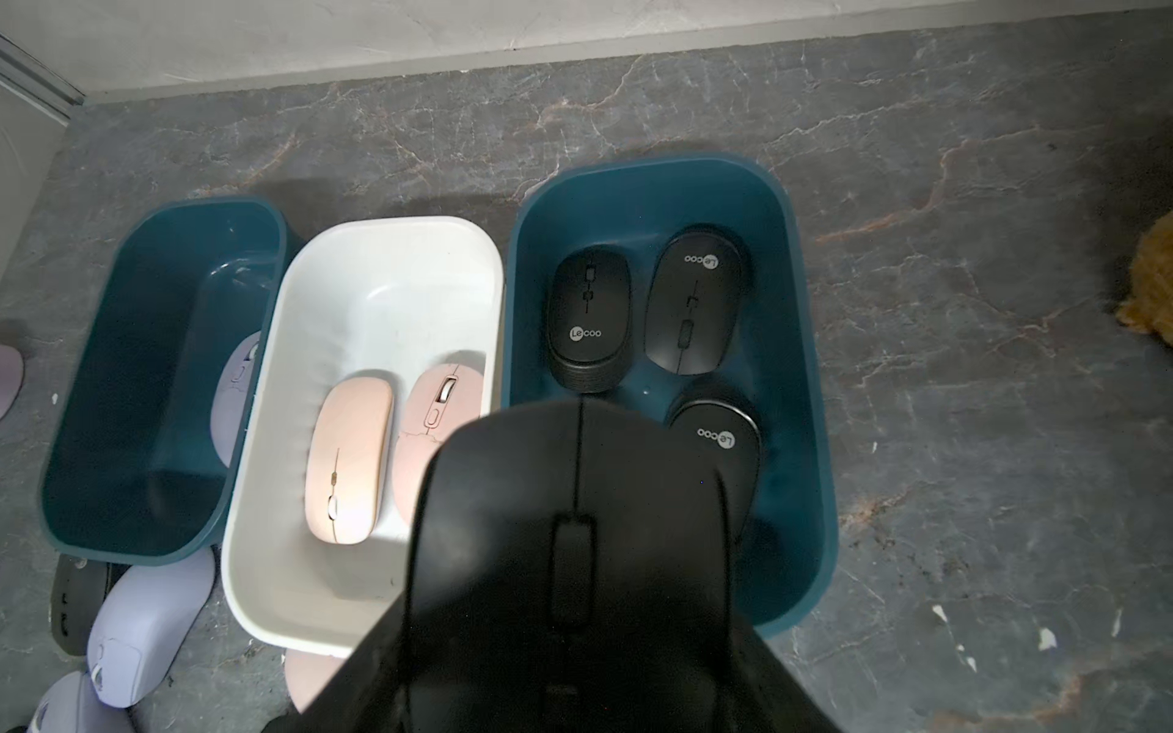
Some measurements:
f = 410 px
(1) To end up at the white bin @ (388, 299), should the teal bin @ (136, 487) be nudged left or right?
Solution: Right
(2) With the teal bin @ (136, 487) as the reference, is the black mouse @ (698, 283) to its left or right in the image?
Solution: Right
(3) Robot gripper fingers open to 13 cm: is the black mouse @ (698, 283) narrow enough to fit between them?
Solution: Yes
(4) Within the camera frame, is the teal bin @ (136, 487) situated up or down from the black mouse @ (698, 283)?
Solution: Down
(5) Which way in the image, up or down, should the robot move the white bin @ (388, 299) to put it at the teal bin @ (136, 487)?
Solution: Down
